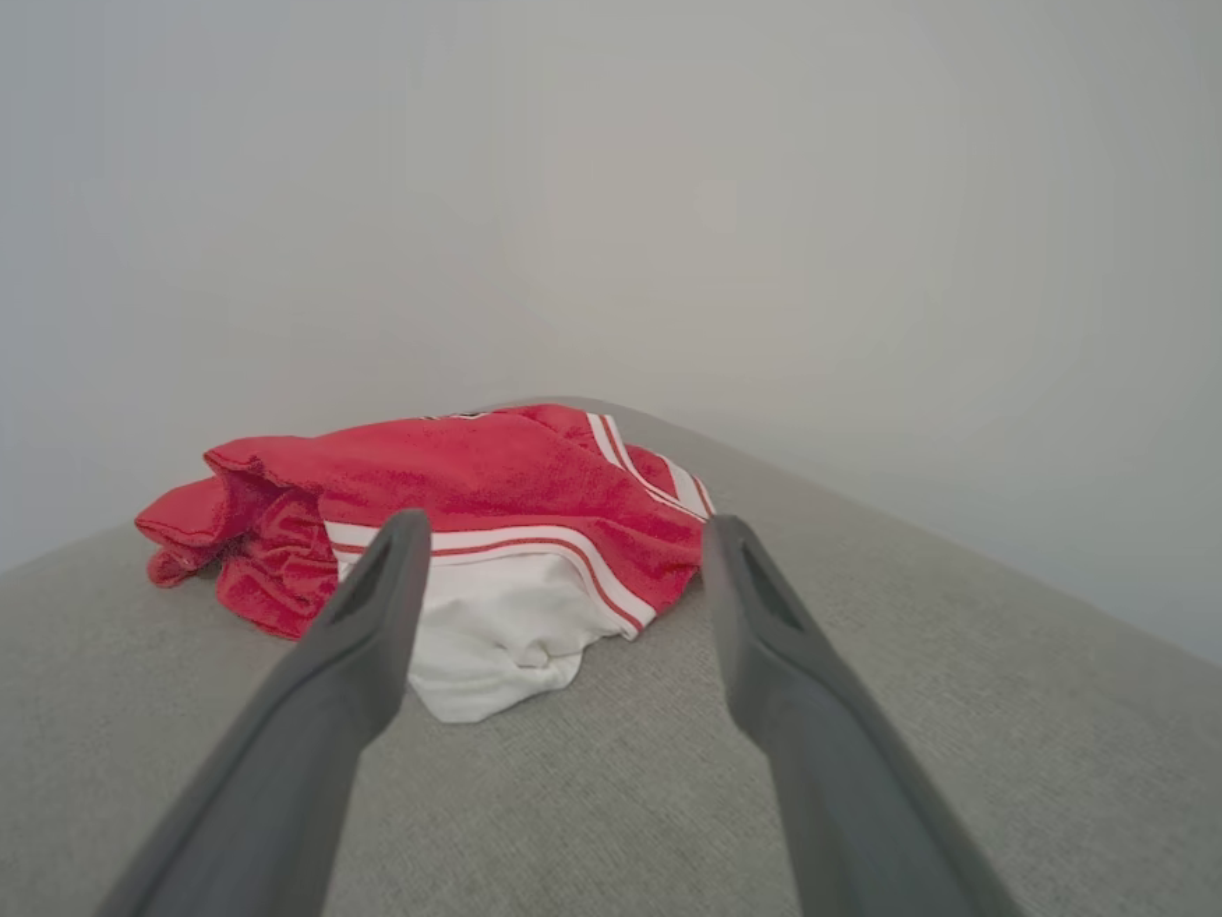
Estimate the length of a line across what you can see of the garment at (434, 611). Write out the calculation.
Actual size ≈ 14.2 cm
Endpoints: (413, 418), (447, 721)
Size in the image = √((447 - 413)² + (721 - 418)²) = 305 px
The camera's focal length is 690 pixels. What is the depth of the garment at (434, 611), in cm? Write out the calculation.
Distance from the camera = focal length · actual size / size in the image = 690 · 14.2 / 305 = 32.1 cm
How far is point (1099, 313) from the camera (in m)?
0.396
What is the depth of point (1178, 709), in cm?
27.3
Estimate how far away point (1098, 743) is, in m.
0.257
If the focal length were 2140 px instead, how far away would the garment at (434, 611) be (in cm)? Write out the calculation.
Distance from the camera = focal length · actual size / size in the image = 2140 · 14.2 / 305 = 99.6 cm
